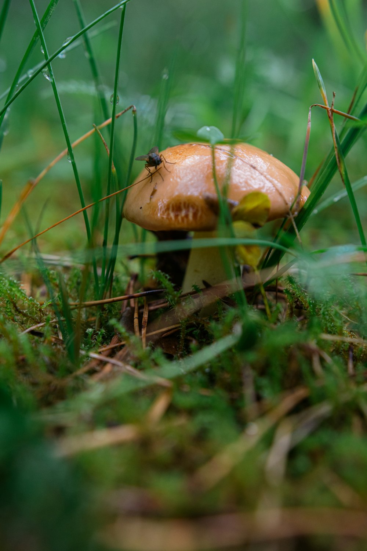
Operator: How far is the fly near (153,161) to the point at (179,219)?
Robot: 2.2 cm
Operator: Is the camera more than 9 cm away from the small green leaf near (252,209)? (Y/N)
Robot: Y
Operator: Which is closest to the camera between the mushroom stem and the green grass blade near (112,148)?
Robot: the green grass blade
Operator: What distance is the fly from the camera at?
Robot: 13.9 cm
Operator: Of the point at (278,462) and the mushroom, which has the smaller depth?
Robot: the point at (278,462)
Operator: how far the yellow leaf near (246,249) from the mushroom near (197,194)
Robot: 2.0 cm
Operator: Along the optical axis, what's the offset from the point at (278,408) to the point at (179,219)?
Robot: 2.3 cm
